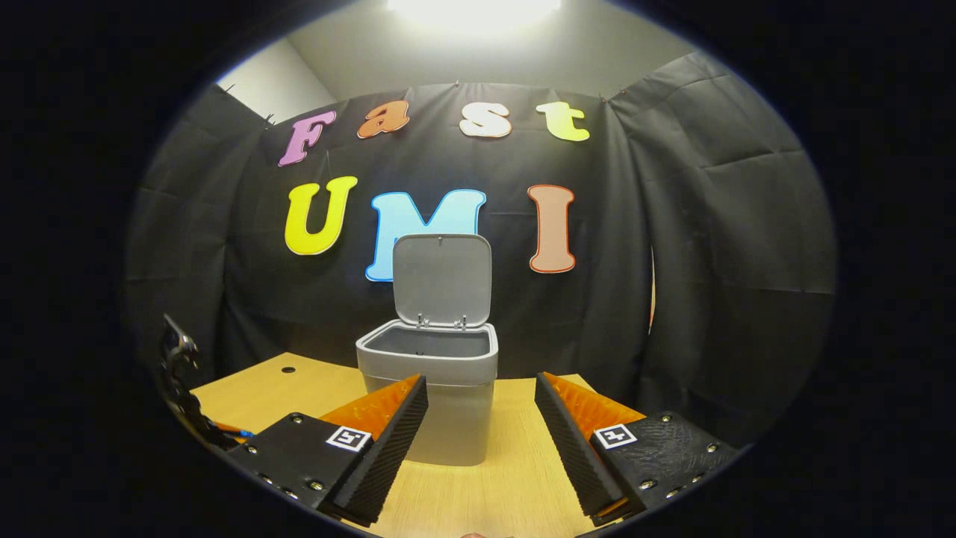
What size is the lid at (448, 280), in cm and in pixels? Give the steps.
True size ~ 18.9 cm
Opposite edges: (393, 280), (491, 280)
Apparent size = 491 - 393 = 98 px
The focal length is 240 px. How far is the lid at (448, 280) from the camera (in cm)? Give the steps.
Distance from the camera = focal length * true size / apparent size = 240 * 18.9 / 98 = 46.3 cm
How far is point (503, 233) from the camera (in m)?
0.659
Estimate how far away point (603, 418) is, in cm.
8.2
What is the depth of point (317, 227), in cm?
63.9
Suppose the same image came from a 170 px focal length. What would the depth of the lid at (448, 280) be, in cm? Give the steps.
Distance from the camera = focal length * true size / apparent size = 170 * 18.9 / 98 = 32.8 cm
